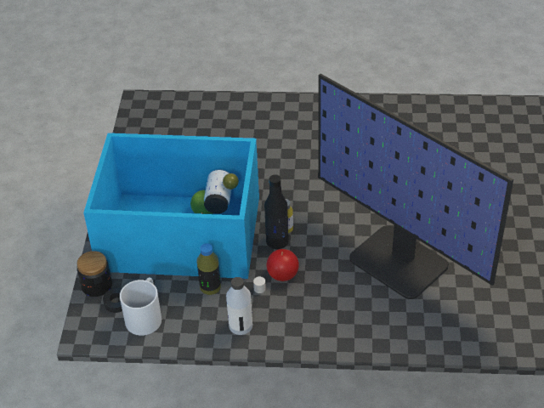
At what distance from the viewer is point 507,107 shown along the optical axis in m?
3.156

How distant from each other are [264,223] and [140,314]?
486 millimetres

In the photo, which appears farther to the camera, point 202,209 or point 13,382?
point 13,382

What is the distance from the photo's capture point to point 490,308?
8.552ft

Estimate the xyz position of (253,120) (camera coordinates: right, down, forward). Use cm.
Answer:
(-5.5, -25.3, 314.8)

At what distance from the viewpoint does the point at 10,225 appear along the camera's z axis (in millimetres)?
3774

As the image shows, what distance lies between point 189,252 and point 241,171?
30.6cm

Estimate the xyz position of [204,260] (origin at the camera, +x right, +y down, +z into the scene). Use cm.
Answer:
(-16.8, 14.0, 258.8)

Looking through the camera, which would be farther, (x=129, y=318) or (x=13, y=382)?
(x=13, y=382)

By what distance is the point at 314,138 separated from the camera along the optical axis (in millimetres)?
3080

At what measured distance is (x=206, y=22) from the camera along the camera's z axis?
4634 millimetres

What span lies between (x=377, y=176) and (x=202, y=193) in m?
0.511

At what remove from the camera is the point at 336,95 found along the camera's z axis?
8.277ft

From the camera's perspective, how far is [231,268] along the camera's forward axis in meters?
2.677

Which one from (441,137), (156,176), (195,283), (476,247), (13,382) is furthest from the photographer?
(13,382)

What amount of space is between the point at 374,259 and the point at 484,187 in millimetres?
488

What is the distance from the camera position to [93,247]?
2668 millimetres
